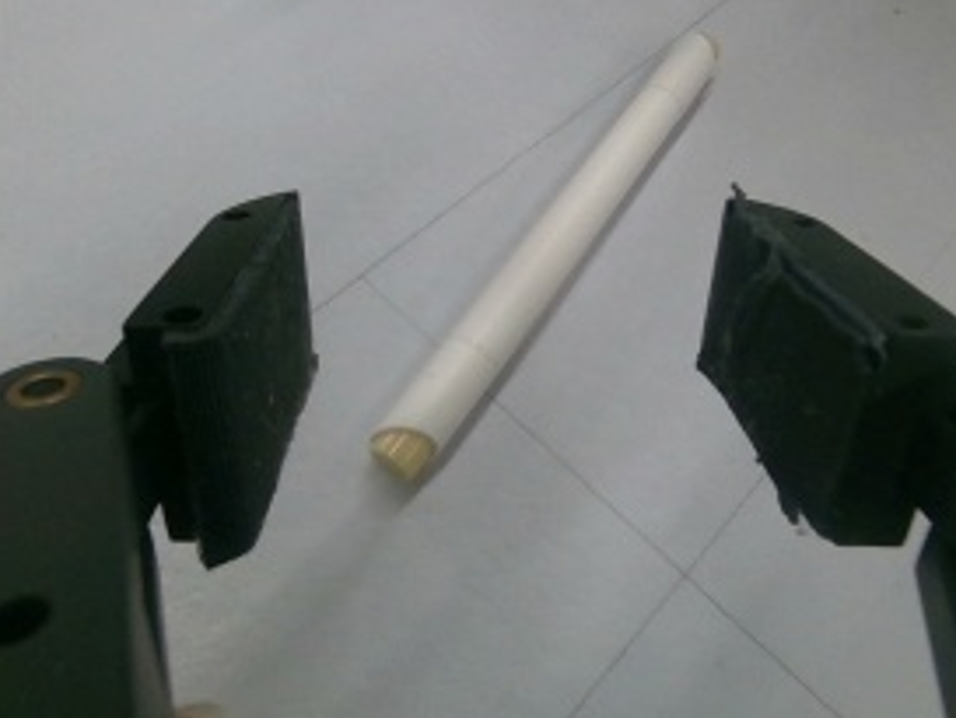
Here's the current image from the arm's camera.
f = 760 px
breadth of the white paper tube: 0.013 m
